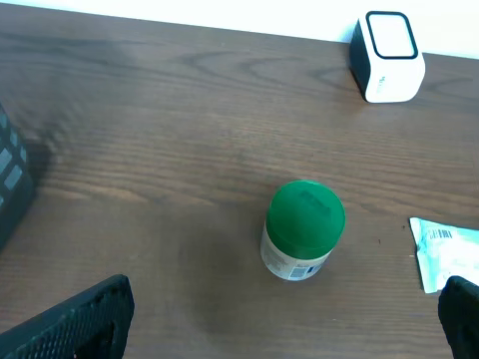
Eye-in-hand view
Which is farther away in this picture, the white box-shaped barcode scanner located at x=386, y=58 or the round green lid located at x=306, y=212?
The white box-shaped barcode scanner, I'd say.
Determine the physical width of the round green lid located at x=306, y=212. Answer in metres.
It's about 0.063 m across.
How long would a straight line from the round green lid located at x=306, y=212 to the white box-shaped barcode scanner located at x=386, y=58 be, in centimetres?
Around 30.2 cm, point to point.
